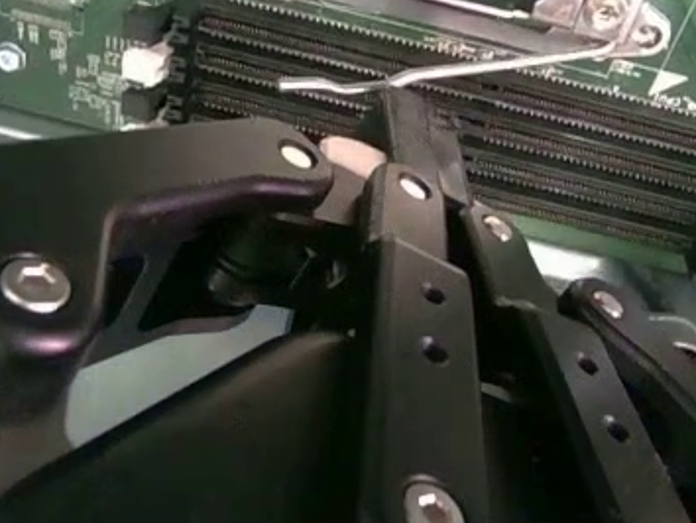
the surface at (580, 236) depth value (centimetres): 20.9
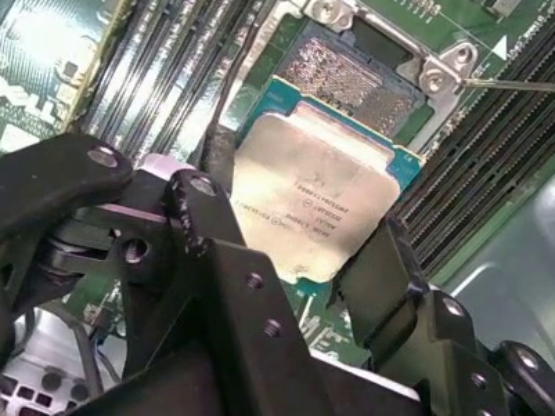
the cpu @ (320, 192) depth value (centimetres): 14.1
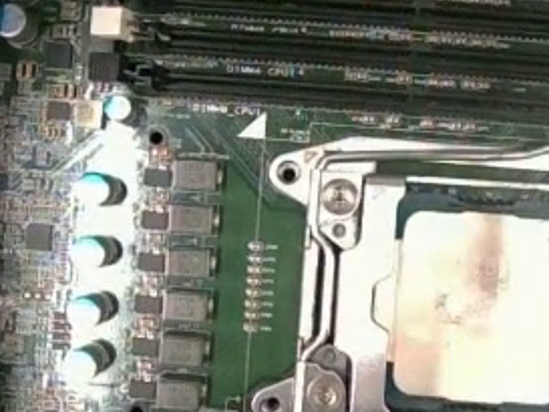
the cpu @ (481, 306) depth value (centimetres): 18.4
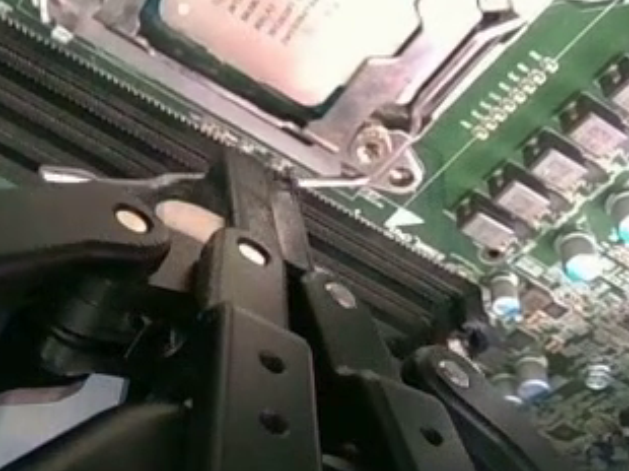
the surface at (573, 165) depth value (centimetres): 17.7
